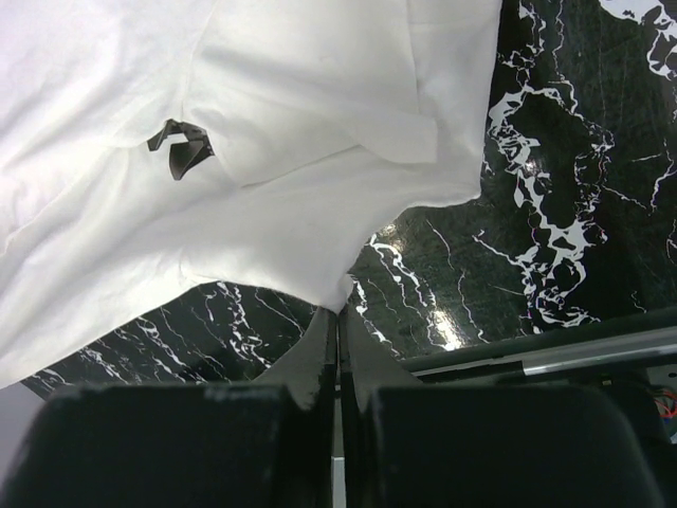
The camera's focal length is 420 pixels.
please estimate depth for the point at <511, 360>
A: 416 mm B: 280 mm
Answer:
A: 416 mm
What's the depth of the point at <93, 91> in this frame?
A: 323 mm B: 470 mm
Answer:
A: 323 mm
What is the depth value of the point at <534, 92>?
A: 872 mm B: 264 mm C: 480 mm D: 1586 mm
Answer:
B: 264 mm
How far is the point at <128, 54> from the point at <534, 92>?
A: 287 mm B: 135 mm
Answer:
A: 287 mm
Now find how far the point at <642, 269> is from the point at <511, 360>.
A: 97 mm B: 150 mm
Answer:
B: 150 mm
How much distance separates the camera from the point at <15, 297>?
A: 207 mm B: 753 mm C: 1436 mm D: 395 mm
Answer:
D: 395 mm
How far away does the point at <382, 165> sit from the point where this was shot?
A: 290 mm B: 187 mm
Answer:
A: 290 mm
